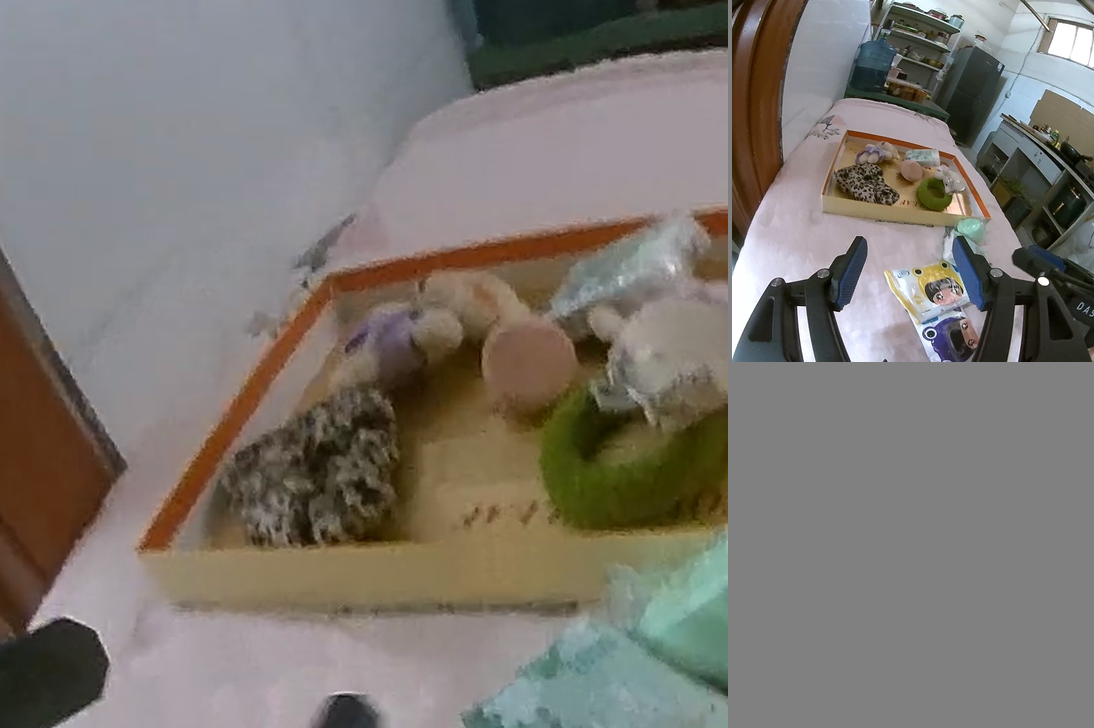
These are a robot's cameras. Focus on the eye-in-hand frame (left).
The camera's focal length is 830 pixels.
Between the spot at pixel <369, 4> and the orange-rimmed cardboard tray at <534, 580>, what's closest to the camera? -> orange-rimmed cardboard tray at <534, 580>
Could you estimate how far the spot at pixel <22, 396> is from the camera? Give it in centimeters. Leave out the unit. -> 43.6
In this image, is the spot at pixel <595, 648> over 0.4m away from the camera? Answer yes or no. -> no
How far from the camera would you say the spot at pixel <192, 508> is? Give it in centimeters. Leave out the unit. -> 37.4
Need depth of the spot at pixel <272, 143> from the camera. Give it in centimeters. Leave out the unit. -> 70.8
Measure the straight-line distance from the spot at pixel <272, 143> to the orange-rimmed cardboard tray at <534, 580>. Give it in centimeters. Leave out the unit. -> 53.6
